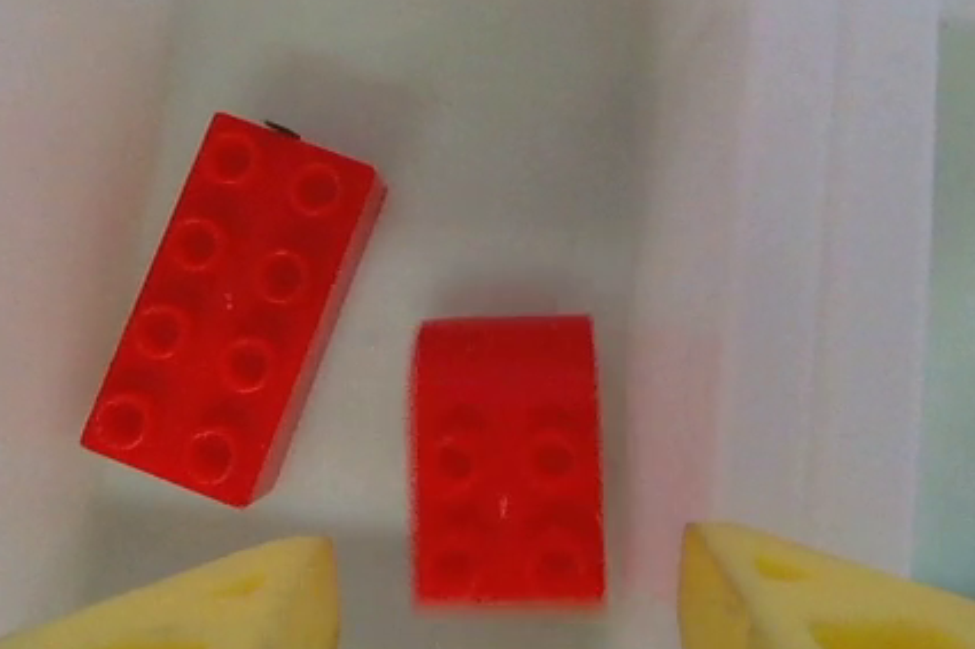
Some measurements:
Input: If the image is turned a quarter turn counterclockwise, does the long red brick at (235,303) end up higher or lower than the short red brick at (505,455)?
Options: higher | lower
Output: lower
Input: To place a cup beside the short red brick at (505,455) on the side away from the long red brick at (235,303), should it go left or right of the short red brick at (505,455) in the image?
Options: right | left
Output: right
